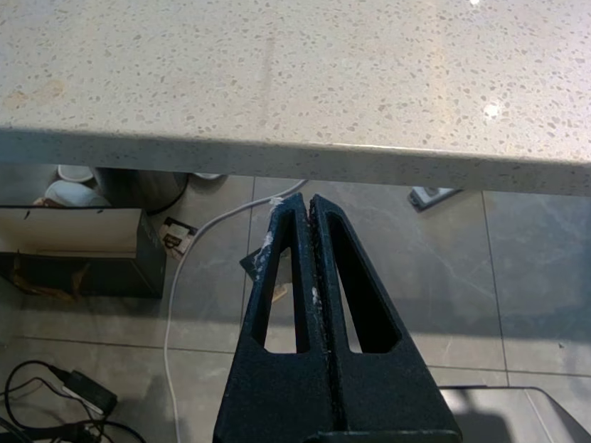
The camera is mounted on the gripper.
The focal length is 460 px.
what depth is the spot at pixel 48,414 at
Around 35.5 inches.

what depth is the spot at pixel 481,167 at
Around 11.2 inches.

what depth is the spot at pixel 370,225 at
Around 46.1 inches.

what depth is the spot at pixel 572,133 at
Around 11.2 inches.

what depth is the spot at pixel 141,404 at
Around 37.0 inches.

